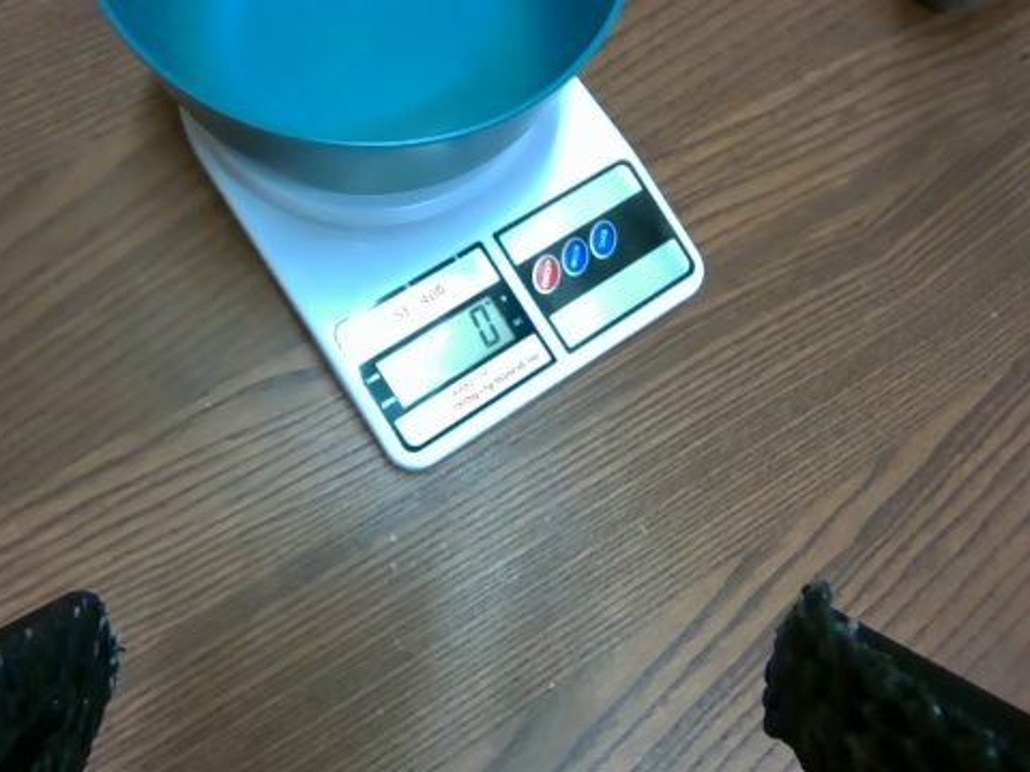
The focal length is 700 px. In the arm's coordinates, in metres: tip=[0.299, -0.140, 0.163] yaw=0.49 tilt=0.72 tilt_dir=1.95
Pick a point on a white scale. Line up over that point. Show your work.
White scale: at (475, 322)
Spot straight below the gripper: (408, 594)
Error right in the picture ~ 0.023 m
Error up in the picture ~ 0.100 m
Picture right, in the arm's axes = (cos(yaw), sin(yaw)) = (cos(0.49), sin(0.49)) = (0.882, 0.471)
Picture up, in the arm's axes = (-sin(yaw), cos(yaw)) = (-0.471, 0.882)
Move = error right * picture right + error up * picture up = 0.023 * (0.882, 0.471) + 0.100 * (-0.471, 0.882) = (-0.027, 0.099) m
Target = tip + move = (0.299, -0.140) + (-0.027, 0.099) = (0.272, -0.041) m
Distance to move = sqrt((-0.027)**2 + 0.099**2) = 0.103 m
Lined up before moving (within 0.02 m)? 0.103 >= 0.02, so no
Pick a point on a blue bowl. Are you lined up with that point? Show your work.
Blue bowl: at (357, 78)
Spot straight below the gripper: (408, 594)
Error right in the picture ~ -0.025 m
Error up in the picture ~ 0.188 m
Picture right, in the arm's axes = (cos(yaw), sin(yaw)) = (cos(0.49), sin(0.49)) = (0.882, 0.471)
Picture up, in the arm's axes = (-sin(yaw), cos(yaw)) = (-0.471, 0.882)
Move = error right * picture right + error up * picture up = -0.025 * (0.882, 0.471) + 0.188 * (-0.471, 0.882) = (-0.111, 0.154) m
Target = tip + move = (0.299, -0.140) + (-0.111, 0.154) = (0.188, 0.014) m
Distance to move = sqrt((-0.111)**2 + 0.154**2) = 0.190 m
Lined up (within 0.02 m)? 0.190 >= 0.02, so no
